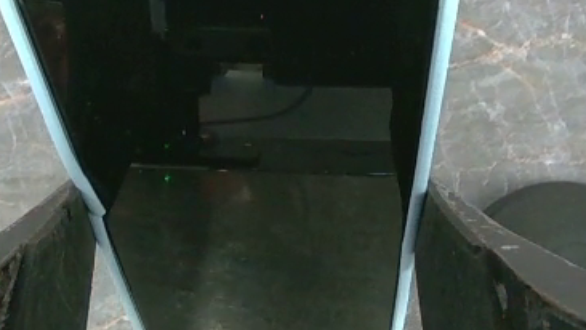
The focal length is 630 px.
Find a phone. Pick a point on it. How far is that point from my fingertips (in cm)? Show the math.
Where the fingertips would meet: at (263, 196), depth ≈ 14.9 cm
Phone: at (234, 66), depth ≈ 11.3 cm
Ahead = object depth − fingertip depth = 11.3 − 14.9 = -3.6 cm
Right of the fingertips ≈ -0.5 cm
Down from the fingertips ≈ -2.8 cm
Distance = √(ahead² + right² + down²) = √((-3.6)² + (-0.5)² + (-2.8)²) = 4.6 cm
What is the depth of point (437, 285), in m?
0.130
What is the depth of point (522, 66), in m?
0.333
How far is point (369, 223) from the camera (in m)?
0.142
